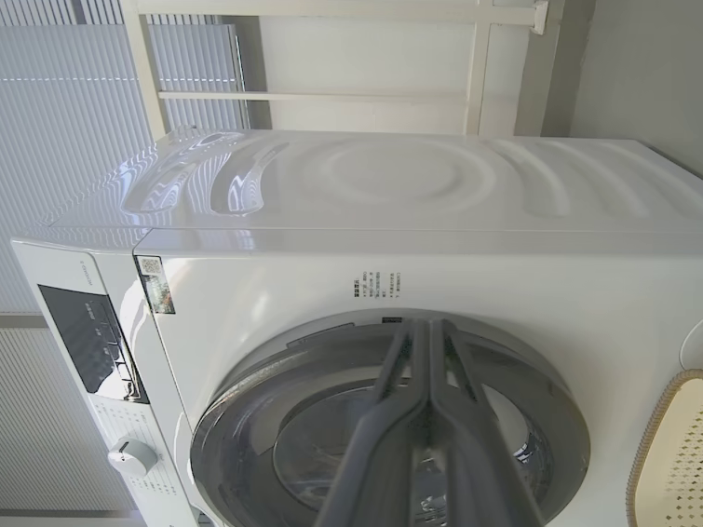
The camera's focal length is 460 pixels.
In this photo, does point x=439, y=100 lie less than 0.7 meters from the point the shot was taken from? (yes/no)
no
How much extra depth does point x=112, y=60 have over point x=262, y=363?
~0.615 meters
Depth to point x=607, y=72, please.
~0.807 meters
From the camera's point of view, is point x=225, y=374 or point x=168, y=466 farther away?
point x=168, y=466
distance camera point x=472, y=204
~0.490 meters
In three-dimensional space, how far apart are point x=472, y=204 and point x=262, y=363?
~0.273 meters
